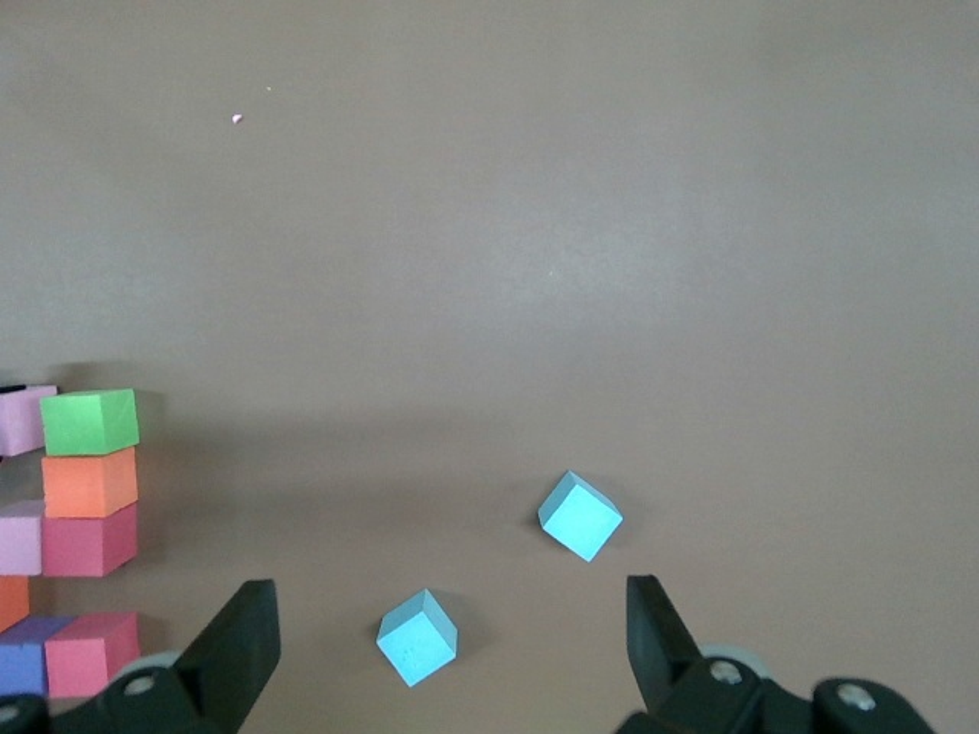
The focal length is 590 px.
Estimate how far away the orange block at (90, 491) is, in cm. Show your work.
Real span ≈ 6.2 cm
Edges: (86, 456), (93, 517)
Span in the image = √((93 − 86)² + (517 − 456)²) = 61 px
Distance from the camera = focal length × real span ÷ span in the image = 590 × 6.2 ÷ 61 = 60.0 cm
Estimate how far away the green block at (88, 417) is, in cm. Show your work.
Real span ≈ 6.2 cm
Edges: (86, 392), (93, 455)
Span in the image = √((93 − 86)² + (455 − 392)²) = 63 px
Distance from the camera = focal length × real span ÷ span in the image = 590 × 6.2 ÷ 63 = 58.1 cm
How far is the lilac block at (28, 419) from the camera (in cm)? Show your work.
Real span ≈ 6.2 cm
Edges: (28, 387), (28, 450)
Span in the image = 450 − 387 = 63 px
Distance from the camera = focal length × real span ÷ span in the image = 590 × 6.2 ÷ 63 = 58.1 cm
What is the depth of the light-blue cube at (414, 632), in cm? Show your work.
Real span ≈ 7.6 cm
Edges: (396, 607), (438, 667)
Span in the image = √((438 − 396)² + (667 − 607)²) = 73 px
Distance from the camera = focal length × real span ÷ span in the image = 590 × 7.6 ÷ 73 = 61.4 cm
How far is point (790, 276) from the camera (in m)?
0.639
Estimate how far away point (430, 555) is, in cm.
65.7
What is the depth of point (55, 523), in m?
0.583
